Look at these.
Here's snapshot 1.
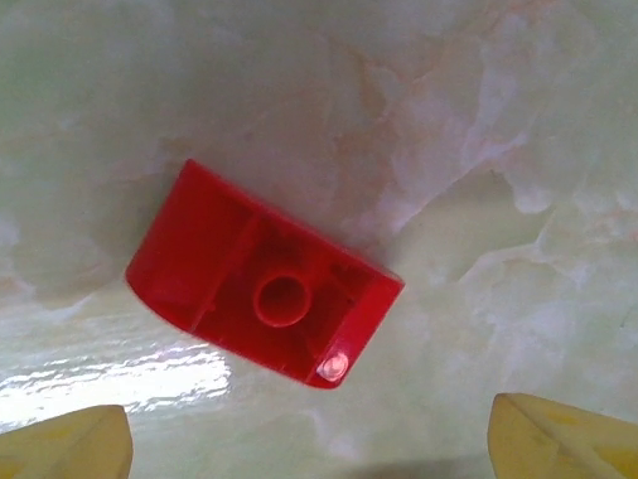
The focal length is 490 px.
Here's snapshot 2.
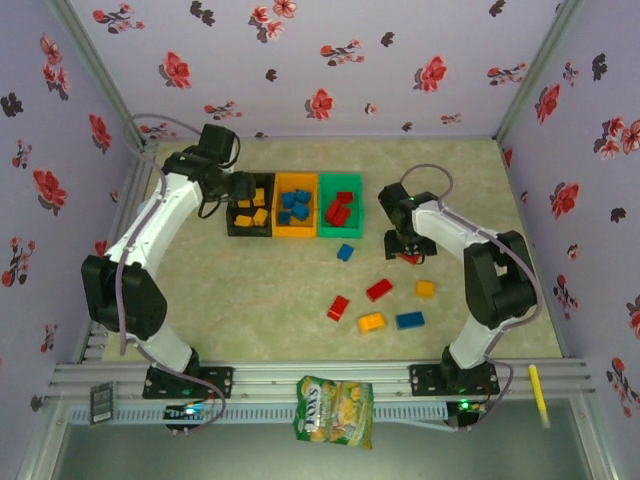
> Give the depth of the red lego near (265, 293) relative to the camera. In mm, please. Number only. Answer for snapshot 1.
112
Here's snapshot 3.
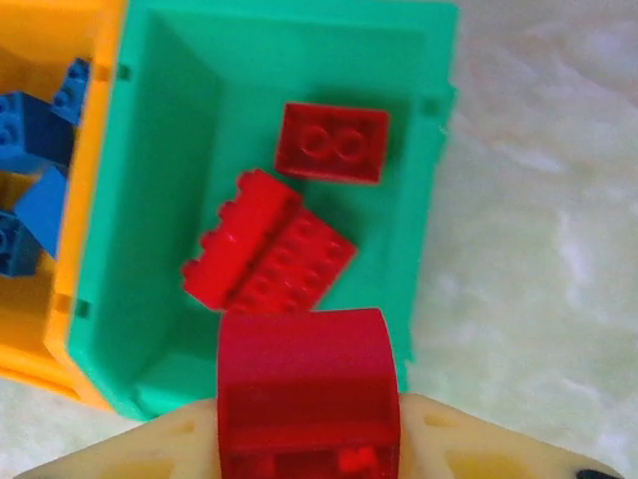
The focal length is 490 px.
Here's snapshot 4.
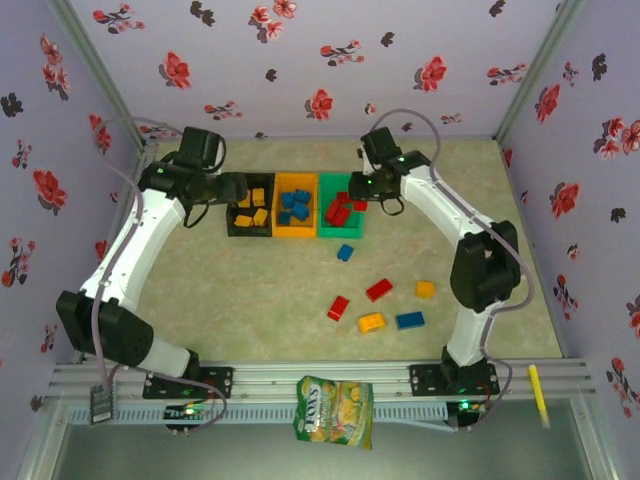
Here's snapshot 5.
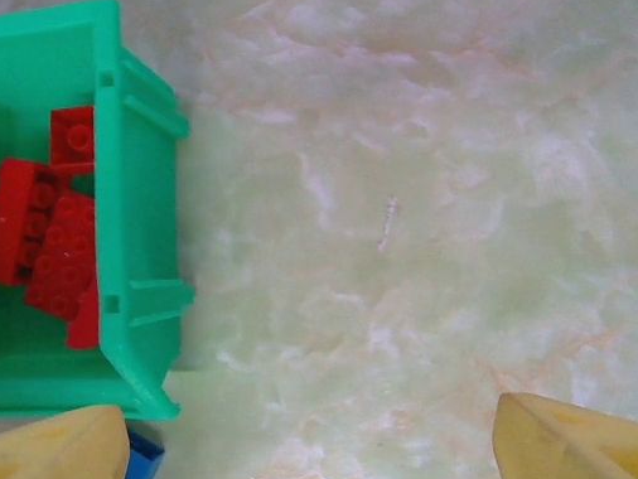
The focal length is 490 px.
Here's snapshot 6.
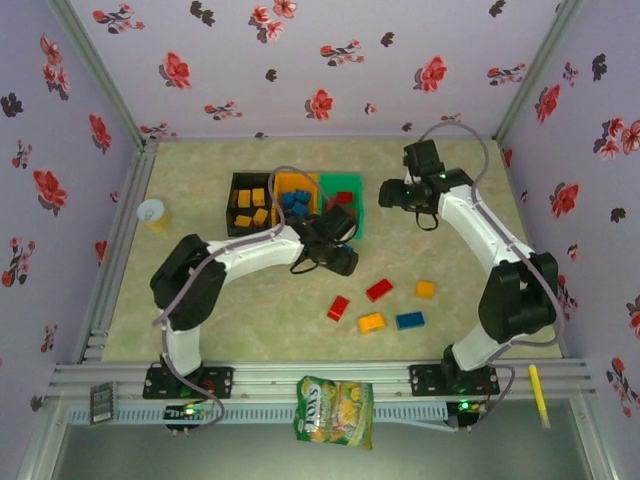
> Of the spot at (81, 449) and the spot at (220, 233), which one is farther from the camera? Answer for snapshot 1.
spot at (220, 233)
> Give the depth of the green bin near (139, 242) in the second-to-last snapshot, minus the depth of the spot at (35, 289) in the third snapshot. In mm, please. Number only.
-60
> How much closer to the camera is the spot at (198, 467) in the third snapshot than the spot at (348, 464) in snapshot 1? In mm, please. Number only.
89
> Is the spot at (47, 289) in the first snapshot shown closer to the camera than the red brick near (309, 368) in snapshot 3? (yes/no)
no
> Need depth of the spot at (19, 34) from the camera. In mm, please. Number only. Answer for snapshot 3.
224
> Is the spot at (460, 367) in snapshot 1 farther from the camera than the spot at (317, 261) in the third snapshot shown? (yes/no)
no
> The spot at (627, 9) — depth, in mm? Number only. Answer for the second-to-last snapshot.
238
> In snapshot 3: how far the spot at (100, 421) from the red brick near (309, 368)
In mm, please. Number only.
227
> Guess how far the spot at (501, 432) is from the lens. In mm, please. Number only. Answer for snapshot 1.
90
